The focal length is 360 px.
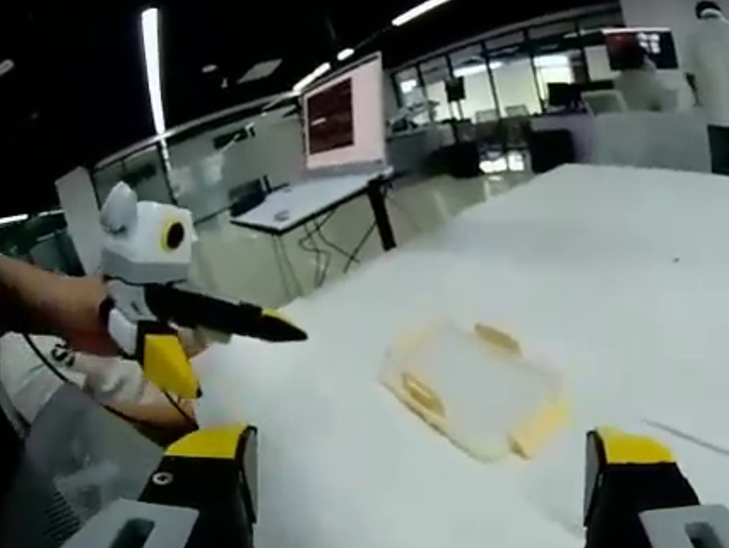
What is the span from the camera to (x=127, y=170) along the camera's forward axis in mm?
4812

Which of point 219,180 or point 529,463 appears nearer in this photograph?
point 529,463

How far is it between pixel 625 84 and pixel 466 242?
2.437m

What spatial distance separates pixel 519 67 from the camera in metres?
4.449

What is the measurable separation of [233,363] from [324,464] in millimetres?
264

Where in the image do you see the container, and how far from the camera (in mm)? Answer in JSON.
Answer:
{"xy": [471, 389], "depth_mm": 315}

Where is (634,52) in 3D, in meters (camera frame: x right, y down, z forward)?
(2.038, -1.780, 1.853)

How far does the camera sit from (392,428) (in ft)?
0.998

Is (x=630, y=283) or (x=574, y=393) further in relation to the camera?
(x=630, y=283)

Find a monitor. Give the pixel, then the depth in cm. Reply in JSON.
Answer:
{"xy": [339, 115], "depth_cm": 78.1}

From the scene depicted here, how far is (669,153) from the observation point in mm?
908

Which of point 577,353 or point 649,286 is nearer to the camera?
point 577,353

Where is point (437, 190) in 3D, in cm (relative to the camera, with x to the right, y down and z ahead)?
(94.9, -110.4, 465.1)

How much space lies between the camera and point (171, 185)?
501.3cm

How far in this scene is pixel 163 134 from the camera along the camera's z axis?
4.890 metres

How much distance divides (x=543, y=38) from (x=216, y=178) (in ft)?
17.603

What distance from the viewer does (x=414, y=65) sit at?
5244mm

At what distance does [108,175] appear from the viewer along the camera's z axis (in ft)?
15.539

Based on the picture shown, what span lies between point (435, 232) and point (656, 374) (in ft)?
1.828
